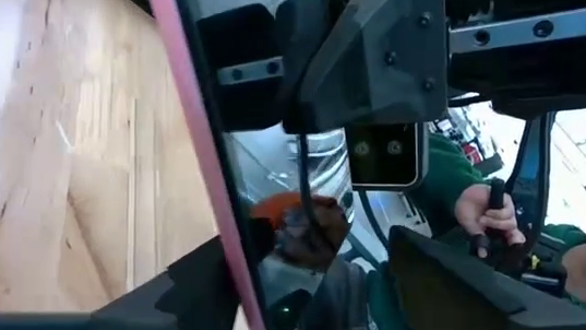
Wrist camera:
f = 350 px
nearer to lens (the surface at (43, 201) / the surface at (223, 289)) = the surface at (223, 289)
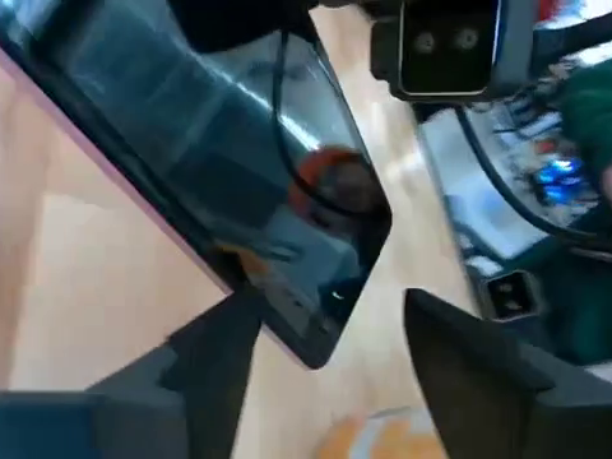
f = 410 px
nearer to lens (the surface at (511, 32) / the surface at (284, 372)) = the surface at (511, 32)
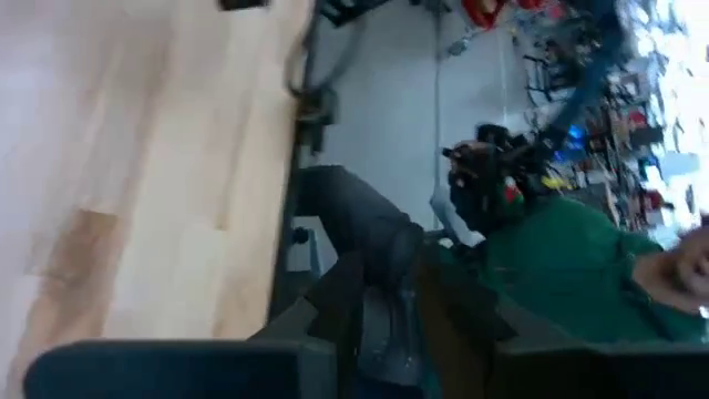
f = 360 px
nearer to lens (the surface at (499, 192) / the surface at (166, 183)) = the surface at (166, 183)
